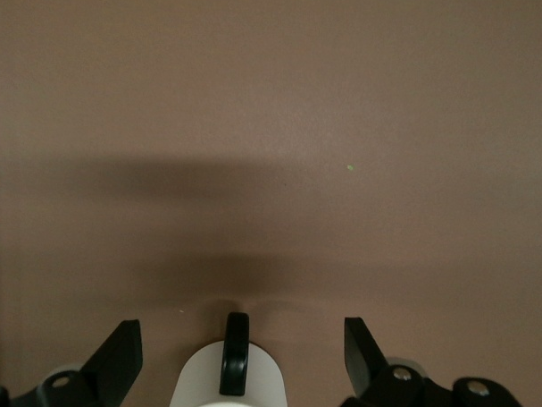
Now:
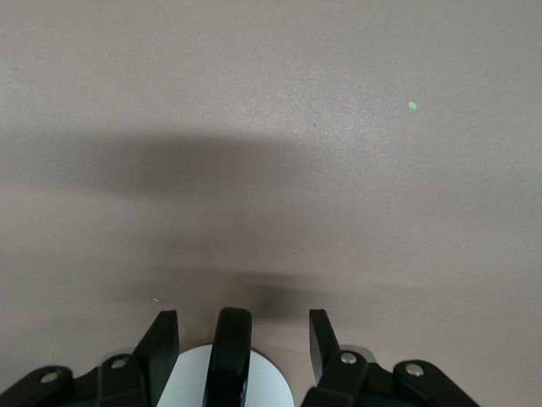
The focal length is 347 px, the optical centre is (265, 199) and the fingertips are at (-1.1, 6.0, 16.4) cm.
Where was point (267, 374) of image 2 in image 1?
[261, 361]
